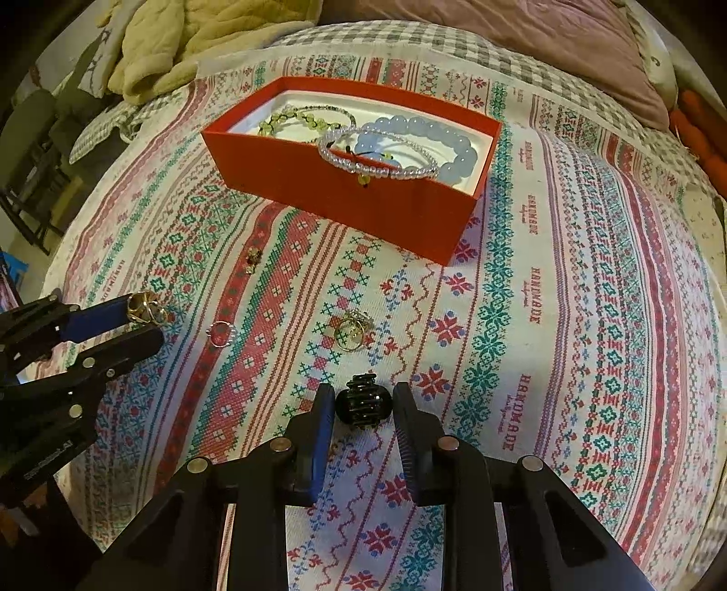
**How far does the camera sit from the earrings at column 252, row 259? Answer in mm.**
~154 mm

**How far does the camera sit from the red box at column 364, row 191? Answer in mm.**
~129 mm

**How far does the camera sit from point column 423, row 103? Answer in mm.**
~144 mm

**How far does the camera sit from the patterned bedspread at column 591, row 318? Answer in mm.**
~132 mm

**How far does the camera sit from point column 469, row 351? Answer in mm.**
~134 mm

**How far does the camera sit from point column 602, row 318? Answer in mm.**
~132 mm

